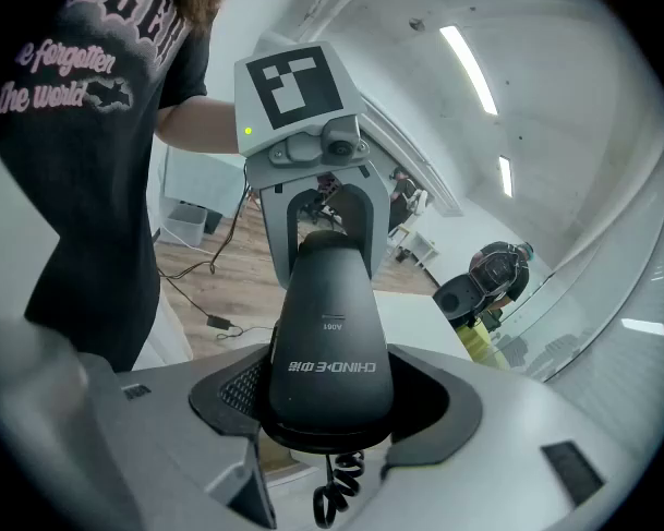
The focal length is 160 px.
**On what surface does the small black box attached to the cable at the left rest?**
On the wooden floor

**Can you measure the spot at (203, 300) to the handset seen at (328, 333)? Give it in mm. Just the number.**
1159

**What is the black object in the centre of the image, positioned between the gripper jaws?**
It is a black telephone handset.

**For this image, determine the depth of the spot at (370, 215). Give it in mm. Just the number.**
147

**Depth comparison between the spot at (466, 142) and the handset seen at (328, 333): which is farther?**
spot at (466, 142)

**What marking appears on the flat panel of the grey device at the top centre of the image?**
The panel bears a square, blocky black-and-white marker.

